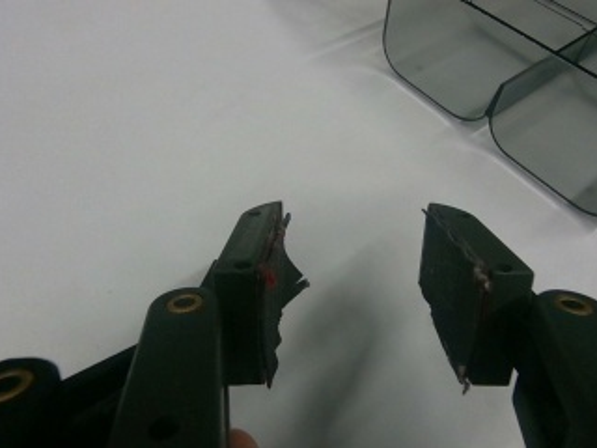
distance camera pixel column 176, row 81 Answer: 184 mm.
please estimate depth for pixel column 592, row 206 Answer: 139 mm.
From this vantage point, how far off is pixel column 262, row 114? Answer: 172 mm.
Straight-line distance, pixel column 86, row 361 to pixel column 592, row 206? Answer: 172 mm.
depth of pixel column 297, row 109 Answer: 174 mm.
